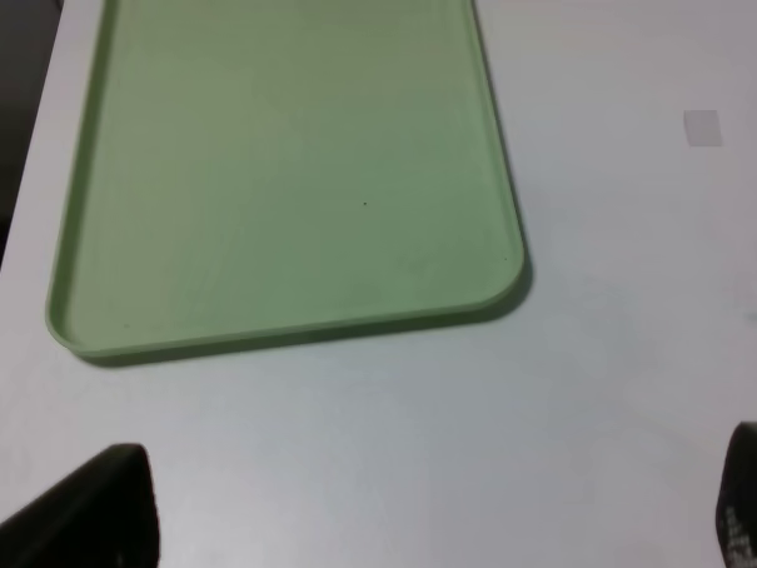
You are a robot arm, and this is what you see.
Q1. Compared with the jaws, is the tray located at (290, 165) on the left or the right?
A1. left

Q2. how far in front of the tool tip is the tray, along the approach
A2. ~34.7 cm

